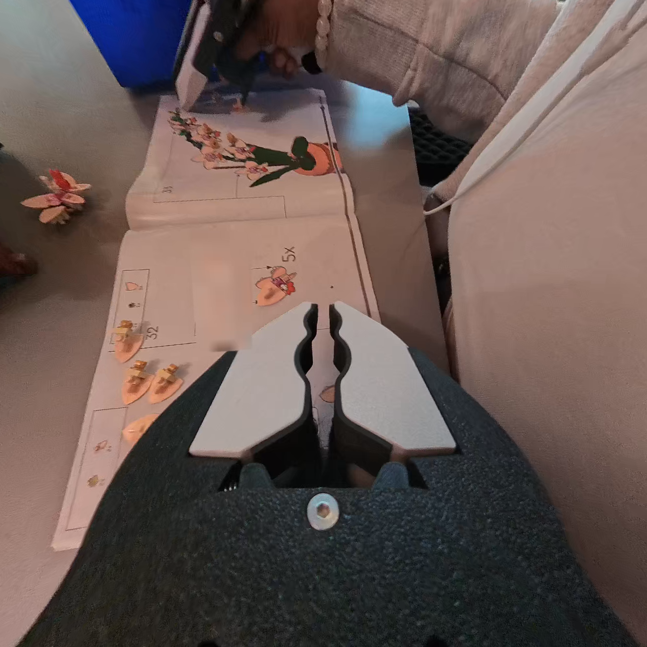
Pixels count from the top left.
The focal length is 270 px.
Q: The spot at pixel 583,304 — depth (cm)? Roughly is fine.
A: 11 cm
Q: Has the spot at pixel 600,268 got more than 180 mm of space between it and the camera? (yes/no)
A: No
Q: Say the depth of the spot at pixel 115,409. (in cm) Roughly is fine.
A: 15 cm
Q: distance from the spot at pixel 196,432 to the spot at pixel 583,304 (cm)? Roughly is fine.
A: 15 cm
